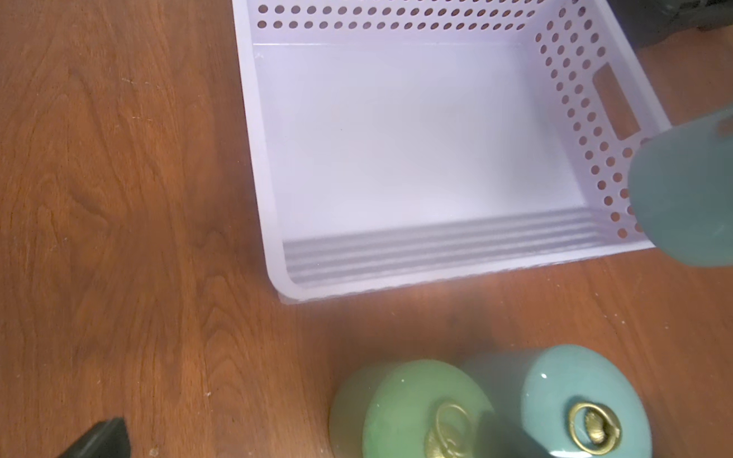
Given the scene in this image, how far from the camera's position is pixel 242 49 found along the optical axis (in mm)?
245

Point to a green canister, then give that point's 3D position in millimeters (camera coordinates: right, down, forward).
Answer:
[420, 445], at (24, 100, 196)

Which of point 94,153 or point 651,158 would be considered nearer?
point 651,158

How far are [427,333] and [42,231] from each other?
0.301 metres

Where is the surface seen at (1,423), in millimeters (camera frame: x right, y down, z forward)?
(-226, 113, 202)

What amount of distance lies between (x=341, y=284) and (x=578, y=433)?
0.144 meters

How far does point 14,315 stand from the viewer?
0.719 feet

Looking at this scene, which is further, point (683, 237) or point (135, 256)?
point (135, 256)

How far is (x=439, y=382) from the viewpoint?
0.693 ft

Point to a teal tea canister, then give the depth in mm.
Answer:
(717, 185), 198 mm

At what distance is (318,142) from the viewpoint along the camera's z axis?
0.332m

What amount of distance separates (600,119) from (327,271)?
0.959 ft

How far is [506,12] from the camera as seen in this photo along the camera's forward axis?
1.359 ft

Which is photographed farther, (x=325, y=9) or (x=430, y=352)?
(x=325, y=9)

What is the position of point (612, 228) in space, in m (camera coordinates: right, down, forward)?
(0.221, -0.001, 0.392)

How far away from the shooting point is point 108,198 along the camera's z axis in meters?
0.261

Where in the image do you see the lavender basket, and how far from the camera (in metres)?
(415, 133), 0.368 metres

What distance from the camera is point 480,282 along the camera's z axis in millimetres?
345

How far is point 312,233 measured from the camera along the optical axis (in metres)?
0.307

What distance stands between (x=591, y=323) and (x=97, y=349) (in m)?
0.400
